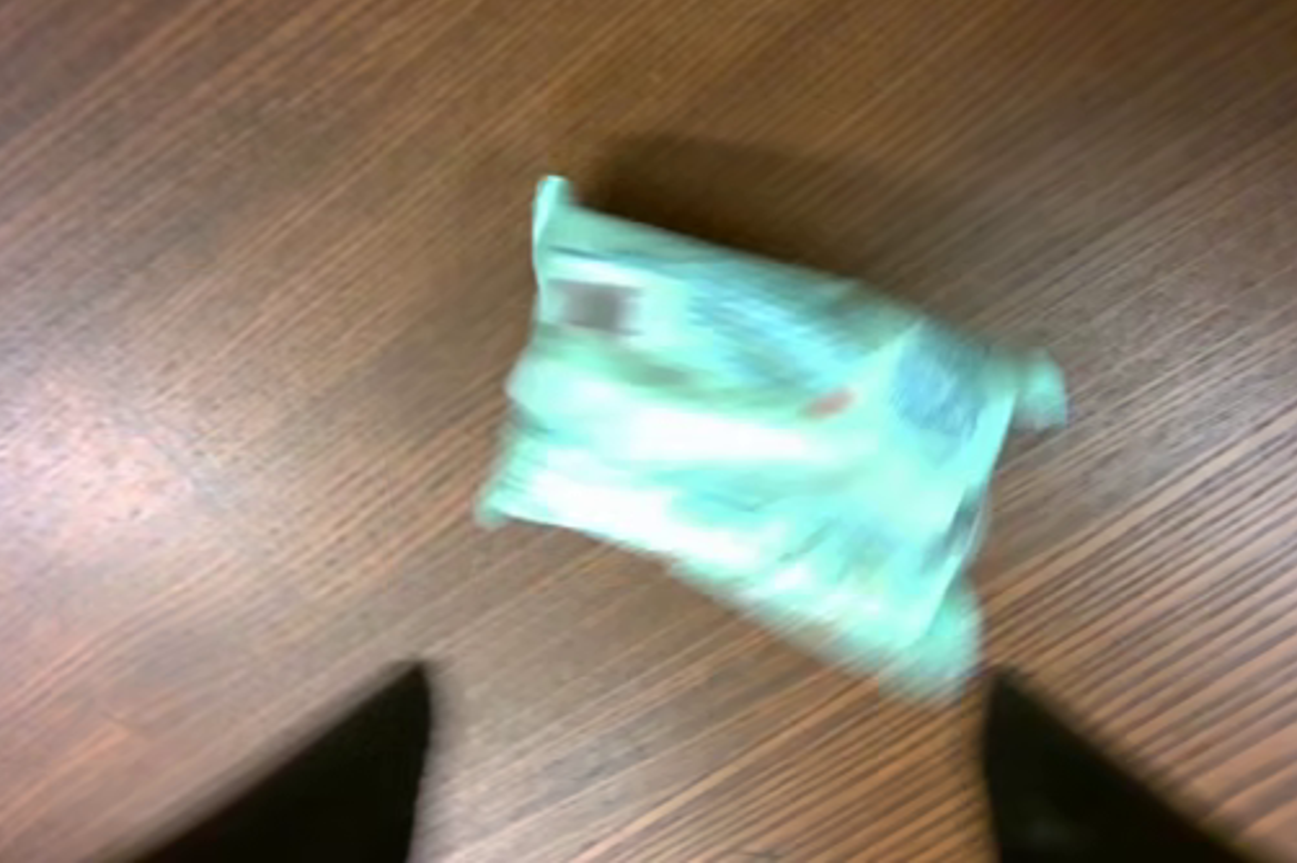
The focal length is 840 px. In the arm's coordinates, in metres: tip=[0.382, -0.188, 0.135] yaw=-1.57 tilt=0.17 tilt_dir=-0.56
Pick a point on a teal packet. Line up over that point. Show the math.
Teal packet: at (760, 422)
Going straight down, the gripper lands at: (666, 414)
Error right in the picture ≈ 0.022 m
Error up in the picture ≈ -0.002 m
Picture right, in the arm's axes = (cos(yaw), sin(yaw)) = (cos(-1.57), sin(-1.57)) = (0.001, -1.000)
Picture up, in the arm's axes = (-sin(yaw), cos(yaw)) = (1.000, 0.001)
Move = error right × picture right + error up × picture up = 0.022 × (0.001, -1.000) + (-0.002) × (1.000, 0.001) = (-0.002, -0.022) m
New position = tip + move = (0.382, -0.188) + (-0.002, -0.022) = (0.380, -0.210) m
Length of the move = √((-0.002)² + (-0.022)²) = 0.022 m
Lined up to begin with (within 0.02 m)? 0.022 ≥ 0.02, so no
